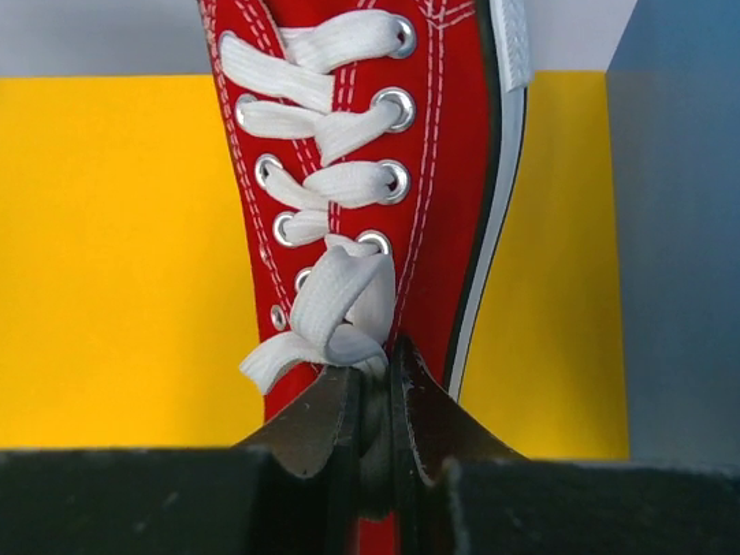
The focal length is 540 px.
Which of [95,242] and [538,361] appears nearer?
[538,361]

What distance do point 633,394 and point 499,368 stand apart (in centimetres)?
5.3

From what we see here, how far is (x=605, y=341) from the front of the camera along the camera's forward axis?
8.70 inches

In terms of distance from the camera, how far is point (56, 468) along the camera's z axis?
3.4cm

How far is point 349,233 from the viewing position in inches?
5.05

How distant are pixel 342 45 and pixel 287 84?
0.053 feet

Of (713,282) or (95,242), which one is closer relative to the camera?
(713,282)

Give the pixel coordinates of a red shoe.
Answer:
(365, 103)

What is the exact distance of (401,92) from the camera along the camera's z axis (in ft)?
0.39

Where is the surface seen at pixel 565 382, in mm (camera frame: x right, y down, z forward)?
(81, 43, 219)

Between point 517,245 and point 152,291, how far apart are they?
170mm

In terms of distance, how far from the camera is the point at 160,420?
0.779ft

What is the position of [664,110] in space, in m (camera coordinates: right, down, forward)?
(0.106, -0.060, 0.187)

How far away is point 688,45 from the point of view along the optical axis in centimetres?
16.9

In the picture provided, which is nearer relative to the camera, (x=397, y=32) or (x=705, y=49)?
(x=397, y=32)

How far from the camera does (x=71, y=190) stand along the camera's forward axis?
10.90 inches

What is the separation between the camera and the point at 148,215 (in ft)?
0.88

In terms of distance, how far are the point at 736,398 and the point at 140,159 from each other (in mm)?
272
